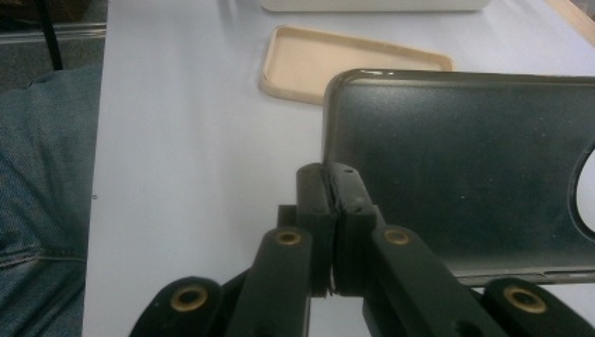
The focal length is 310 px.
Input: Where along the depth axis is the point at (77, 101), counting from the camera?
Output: 264 mm
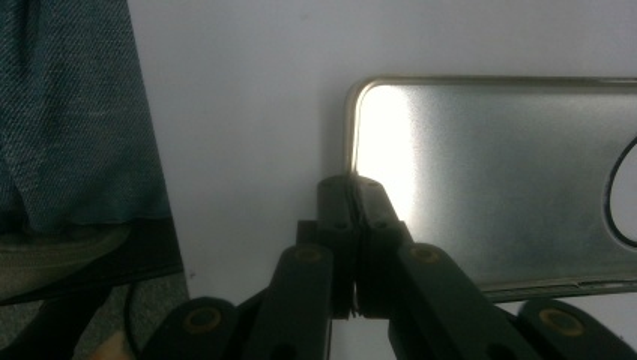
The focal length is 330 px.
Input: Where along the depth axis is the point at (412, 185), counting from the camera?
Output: 120 mm
